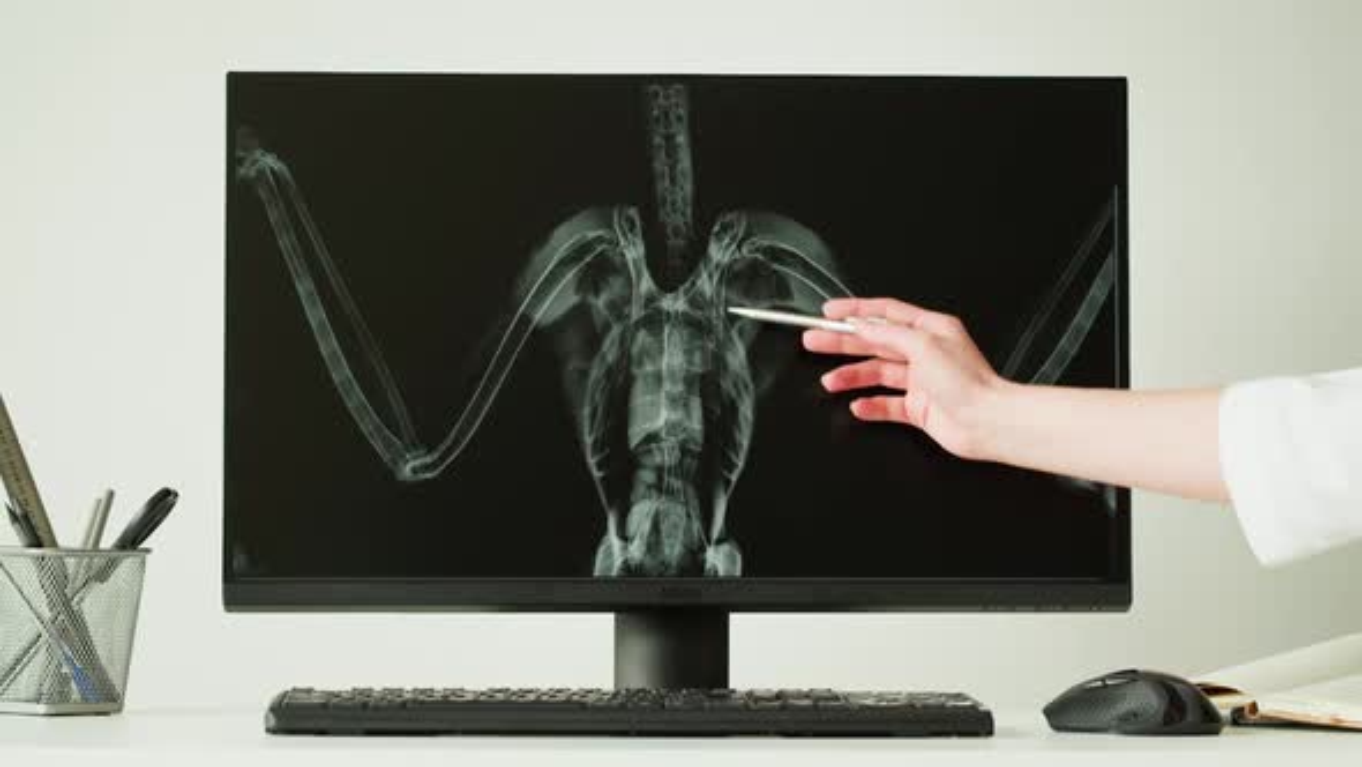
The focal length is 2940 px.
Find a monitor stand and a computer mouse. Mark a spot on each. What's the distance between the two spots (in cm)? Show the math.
Monitor stand: pixel (670, 648), depth ≈ 184.5 cm
Computer mouse: pixel (1134, 705), depth ≈ 166.0 cm
Offset in the image plane ≈ 26.3 cm
Depth offset = 184.5 - 166.0 = 18.5 cm
Total distance = sqrt(offset in the image plane^2 + depth offset^2) = sqrt(26.3^2 + 18.5^2) = 32.2 cm
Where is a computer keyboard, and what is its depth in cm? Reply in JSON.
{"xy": [619, 710], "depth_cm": 164.7}
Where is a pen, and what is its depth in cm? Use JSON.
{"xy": [804, 319], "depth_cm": 182.1}
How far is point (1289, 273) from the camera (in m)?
2.26
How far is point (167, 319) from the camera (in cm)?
224.7
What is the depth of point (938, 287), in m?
1.83
